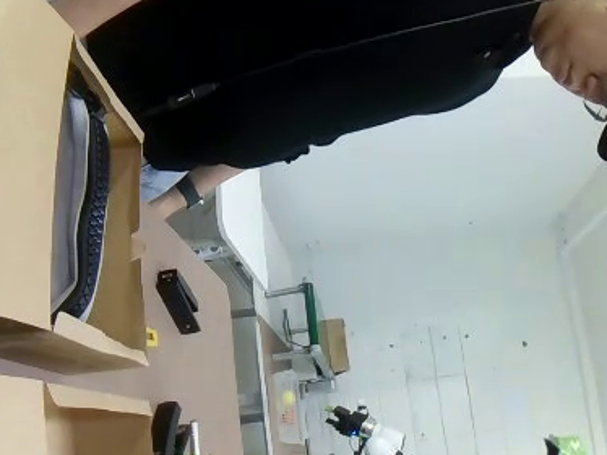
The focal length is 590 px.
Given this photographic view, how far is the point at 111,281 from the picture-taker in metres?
0.55

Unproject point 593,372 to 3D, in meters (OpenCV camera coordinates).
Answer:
(1.812, 0.888, 3.303)

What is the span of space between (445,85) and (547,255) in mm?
3371

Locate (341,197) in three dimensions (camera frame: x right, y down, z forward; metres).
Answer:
(0.227, -0.183, 3.548)

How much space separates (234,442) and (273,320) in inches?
49.45

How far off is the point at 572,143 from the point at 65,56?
317.7 centimetres

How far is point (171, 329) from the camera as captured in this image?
0.84 meters

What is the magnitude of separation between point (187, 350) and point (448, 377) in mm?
2924

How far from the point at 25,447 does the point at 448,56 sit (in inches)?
23.48

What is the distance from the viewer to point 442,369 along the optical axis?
3.54 m

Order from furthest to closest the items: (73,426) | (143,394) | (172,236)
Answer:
(172,236)
(143,394)
(73,426)

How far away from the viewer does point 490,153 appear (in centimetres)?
319.1

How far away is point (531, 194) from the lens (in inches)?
138.96

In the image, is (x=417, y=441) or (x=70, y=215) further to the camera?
(x=417, y=441)

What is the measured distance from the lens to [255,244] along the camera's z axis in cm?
178.9

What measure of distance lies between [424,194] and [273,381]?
6.081 feet

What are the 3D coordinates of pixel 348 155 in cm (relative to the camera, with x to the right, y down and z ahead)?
(23.9, -39.8, 321.8)

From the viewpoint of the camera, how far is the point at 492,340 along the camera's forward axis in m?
3.56

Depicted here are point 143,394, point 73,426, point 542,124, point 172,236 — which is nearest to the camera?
point 73,426

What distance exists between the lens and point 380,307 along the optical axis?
12.329ft

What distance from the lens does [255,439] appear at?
2183 mm

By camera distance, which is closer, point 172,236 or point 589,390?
point 172,236

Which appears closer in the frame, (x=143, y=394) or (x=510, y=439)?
(x=143, y=394)
